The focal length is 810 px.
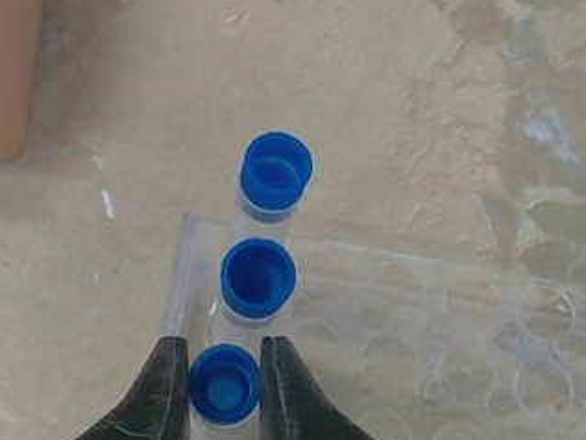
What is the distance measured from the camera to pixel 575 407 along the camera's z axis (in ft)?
0.750

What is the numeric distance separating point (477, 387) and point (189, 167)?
0.105m

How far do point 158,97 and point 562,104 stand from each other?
0.421 ft

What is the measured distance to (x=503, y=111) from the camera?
0.261 meters

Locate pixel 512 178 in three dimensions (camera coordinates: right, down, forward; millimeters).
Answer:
(67, -12, 253)

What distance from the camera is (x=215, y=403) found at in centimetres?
13.0

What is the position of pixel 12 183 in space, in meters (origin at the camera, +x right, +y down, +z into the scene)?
(-0.082, -0.010, 0.230)

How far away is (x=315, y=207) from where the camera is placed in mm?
241

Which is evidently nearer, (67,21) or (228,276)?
(228,276)

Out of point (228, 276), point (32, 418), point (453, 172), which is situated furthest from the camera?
point (453, 172)

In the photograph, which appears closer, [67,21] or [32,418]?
[32,418]

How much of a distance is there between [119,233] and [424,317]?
0.091m

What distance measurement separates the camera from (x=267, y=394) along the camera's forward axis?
0.113m

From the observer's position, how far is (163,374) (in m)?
0.119

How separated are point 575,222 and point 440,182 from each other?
0.043 meters

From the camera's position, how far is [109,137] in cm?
24.0

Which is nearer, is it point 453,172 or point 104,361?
point 104,361

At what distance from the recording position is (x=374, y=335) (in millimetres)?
229

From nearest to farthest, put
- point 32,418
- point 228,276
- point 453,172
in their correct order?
point 228,276 → point 32,418 → point 453,172

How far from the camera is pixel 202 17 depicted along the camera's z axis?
0.259 m

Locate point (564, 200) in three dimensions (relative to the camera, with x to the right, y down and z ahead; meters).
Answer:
(0.082, -0.005, 0.252)

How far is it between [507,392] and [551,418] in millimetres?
14

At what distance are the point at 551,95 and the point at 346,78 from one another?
2.61 inches
